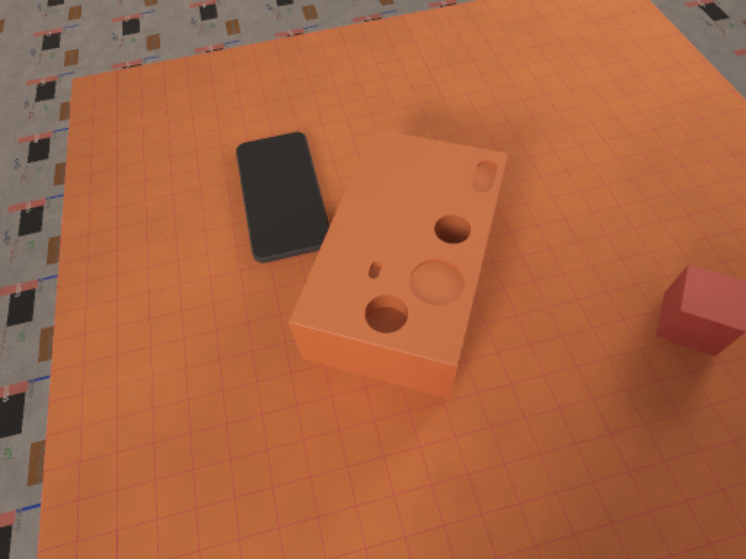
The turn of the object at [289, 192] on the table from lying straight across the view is 76 degrees.
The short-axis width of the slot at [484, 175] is 16 millimeters.
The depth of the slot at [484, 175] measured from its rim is 4 millimeters.
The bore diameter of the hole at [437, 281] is 39 millimeters.
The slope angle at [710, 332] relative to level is 90 degrees.
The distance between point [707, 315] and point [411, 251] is 217 millimeters.
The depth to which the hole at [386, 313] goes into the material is 18 millimeters.
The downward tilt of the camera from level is 58 degrees.
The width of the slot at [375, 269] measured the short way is 8 millimeters.
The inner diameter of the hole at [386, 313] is 30 millimeters.
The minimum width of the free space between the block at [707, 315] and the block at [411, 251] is 145 millimeters.
